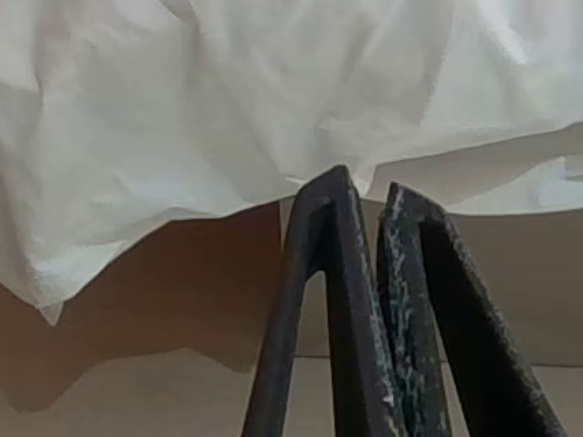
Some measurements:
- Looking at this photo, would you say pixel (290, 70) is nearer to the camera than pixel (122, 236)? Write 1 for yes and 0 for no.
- 1
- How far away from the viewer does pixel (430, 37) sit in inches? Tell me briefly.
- The depth is 20.2 inches.
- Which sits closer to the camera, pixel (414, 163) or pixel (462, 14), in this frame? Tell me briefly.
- Pixel (462, 14) sits closer.
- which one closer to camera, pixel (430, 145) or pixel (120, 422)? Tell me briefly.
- Pixel (430, 145) is nearer.
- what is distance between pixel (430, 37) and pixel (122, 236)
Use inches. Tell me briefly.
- 10.7 inches or so.
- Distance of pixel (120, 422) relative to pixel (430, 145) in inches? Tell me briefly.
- Around 19.4 inches.
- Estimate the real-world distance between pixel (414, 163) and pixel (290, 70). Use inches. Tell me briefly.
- That's roughly 4.6 inches.
